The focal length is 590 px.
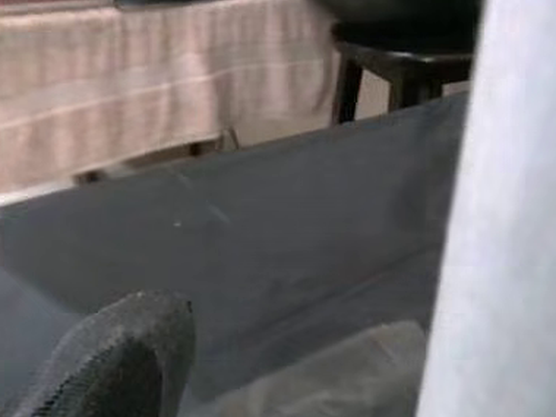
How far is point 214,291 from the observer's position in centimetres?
32.2

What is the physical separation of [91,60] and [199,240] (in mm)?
590

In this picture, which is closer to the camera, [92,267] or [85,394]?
[85,394]

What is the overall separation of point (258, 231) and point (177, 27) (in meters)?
0.619

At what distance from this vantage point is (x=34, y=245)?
35.0 cm

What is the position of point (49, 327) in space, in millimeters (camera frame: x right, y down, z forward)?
(-109, 57, 294)

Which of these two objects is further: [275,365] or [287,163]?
[287,163]

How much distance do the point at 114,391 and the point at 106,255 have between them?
28.4 centimetres

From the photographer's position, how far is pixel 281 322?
0.987 feet

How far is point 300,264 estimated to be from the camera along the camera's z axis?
345 millimetres

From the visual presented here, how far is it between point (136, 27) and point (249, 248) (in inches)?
24.31

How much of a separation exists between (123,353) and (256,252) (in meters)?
0.279

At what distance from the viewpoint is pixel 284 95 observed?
106.6 cm

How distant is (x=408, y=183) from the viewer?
0.428m

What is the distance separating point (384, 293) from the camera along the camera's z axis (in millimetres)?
321

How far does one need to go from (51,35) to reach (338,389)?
72.8cm

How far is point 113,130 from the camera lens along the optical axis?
3.019 feet

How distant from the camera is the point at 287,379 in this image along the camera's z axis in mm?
266

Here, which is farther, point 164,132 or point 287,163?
point 164,132

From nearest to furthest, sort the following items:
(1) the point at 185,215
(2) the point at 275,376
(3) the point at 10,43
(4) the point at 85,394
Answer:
1. (4) the point at 85,394
2. (2) the point at 275,376
3. (1) the point at 185,215
4. (3) the point at 10,43

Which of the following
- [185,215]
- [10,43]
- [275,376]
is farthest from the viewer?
[10,43]

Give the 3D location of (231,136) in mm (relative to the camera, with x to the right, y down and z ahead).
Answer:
(-78, -123, 1047)

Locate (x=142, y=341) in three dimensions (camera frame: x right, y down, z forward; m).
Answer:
(-0.018, 0.018, 0.081)
